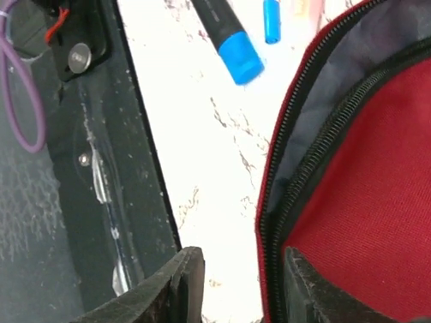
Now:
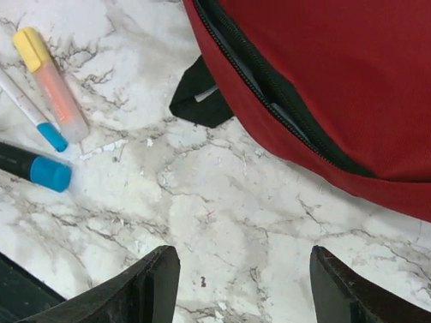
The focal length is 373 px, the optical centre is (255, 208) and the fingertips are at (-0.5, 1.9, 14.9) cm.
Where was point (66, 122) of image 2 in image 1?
[299, 19]
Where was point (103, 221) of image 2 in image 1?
[252, 144]
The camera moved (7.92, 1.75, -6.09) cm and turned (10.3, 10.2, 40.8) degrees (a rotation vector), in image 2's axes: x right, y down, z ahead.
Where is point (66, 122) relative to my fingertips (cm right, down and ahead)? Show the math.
Same point in image 1: (299, 19)
Lens distortion: small
With the camera's turn undone = (299, 19) rotated by (-10.3, -10.2, -40.8) degrees = (131, 127)
Parallax in x = 131 − 66 = 65 px
Pixels from centre = 131 − 255 = -124 px
Depth = (focal length × move right − pixels from centre × move ahead) ÷ parallax = (373 × 7.92 − (-124) × (-6.09)) ÷ 65 = (2954.16 − 755.16) ÷ 65 = 2199 ÷ 65 = 33.8 cm
Right of the camera ≈ -17.3 cm
Down from the camera ≈ -7.9 cm
Offset = (right, down, depth) − fingertips = (-17.3, -7.9, 33.8) − (-0.5, 1.9, 14.9) = (-16.8, -9.8, 18.9) cm
If I closed now, would that point be between the fingertips? no
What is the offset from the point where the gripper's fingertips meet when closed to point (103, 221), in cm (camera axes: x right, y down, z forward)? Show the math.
Same point in image 1: (252, 144)
Lens distortion: small
With the camera's turn undone = (252, 144) rotated by (-10.3, -10.2, -40.8) degrees = (172, 246)
Parallax in x = 172 − 103 = 69 px
Pixels from centre = 172 − 255 = -83 px
Depth = (focal length × move right − pixels from centre × move ahead) ÷ parallax = (373 × 7.92 − (-83) × (-6.09)) ÷ 69 = (2954.16 − 505.47) ÷ 69 = 2448.69 ÷ 69 = 35.5 cm
Right of the camera ≈ -14.6 cm
Down from the camera ≈ 1.3 cm
Offset = (right, down, depth) − fingertips = (-14.6, 1.3, 35.5) − (-0.5, 1.9, 14.9) = (-14.1, -0.6, 20.6) cm
If I closed now, would that point be between the fingertips? no
